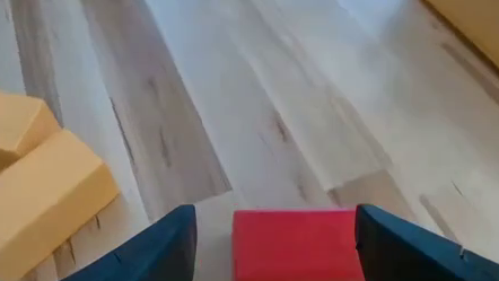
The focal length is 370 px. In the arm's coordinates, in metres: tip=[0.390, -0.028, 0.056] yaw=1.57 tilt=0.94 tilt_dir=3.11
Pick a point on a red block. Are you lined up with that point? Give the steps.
Red block: at (296, 252)
Where the gripper would land if lowered straight down: (270, 259)
Offset right in the image ≈ 0.011 m
Offset up in the image ≈ 0.003 m
Image right, in the arm's axes = (cos(yaw), sin(yaw)) = (cos(1.57), sin(1.57)) = (0.001, 1.000)
Image up, in the arm's axes = (-sin(yaw), cos(yaw)) = (-1.000, 0.001)
Move = offset right × image right + offset up × image up = 0.011 × (0.001, 1.000) + 0.003 × (-1.000, 0.001) = (-0.003, 0.011) m
Target = tip + move = (0.390, -0.028) + (-0.003, 0.011) = (0.387, -0.017) m
Distance to move = √((-0.003)² + 0.011²) = 0.011 m
Lined up (within 0.02 m)? 0.011 < 0.02, so yes
